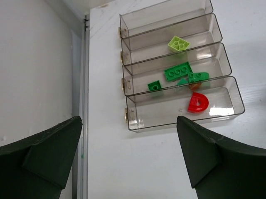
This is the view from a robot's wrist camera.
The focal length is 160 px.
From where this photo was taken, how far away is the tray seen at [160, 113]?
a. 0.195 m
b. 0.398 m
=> b
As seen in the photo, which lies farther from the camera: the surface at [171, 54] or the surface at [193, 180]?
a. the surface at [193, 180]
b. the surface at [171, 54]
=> b
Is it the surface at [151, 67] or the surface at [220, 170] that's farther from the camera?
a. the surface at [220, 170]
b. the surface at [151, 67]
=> b
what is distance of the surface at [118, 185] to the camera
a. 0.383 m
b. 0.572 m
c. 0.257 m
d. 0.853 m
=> a
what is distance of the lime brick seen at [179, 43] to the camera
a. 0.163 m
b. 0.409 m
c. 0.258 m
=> b
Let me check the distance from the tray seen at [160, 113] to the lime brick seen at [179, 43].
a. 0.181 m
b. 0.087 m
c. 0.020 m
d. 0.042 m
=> a
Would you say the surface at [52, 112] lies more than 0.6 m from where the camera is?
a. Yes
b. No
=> b
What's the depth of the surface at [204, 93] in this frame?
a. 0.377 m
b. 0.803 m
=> a
